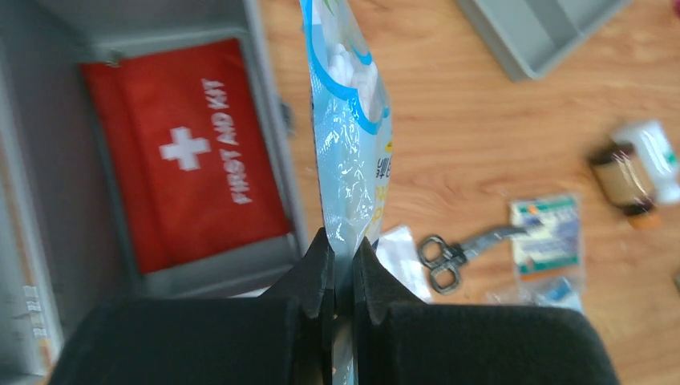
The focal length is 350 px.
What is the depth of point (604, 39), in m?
0.43
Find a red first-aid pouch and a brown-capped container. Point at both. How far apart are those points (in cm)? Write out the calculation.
Red first-aid pouch: at (173, 98), depth ~ 30.0 cm
Brown-capped container: at (621, 176), depth ~ 38.8 cm
Gap across the image ~ 46.7 cm
Depth gap = 38.8 - 30.0 = 8.8 cm
Distance = sqrt(gap across the image**2 + depth gap**2) = sqrt(46.7**2 + 8.8**2) = 47.5 cm
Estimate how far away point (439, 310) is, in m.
0.03
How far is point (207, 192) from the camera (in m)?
0.30
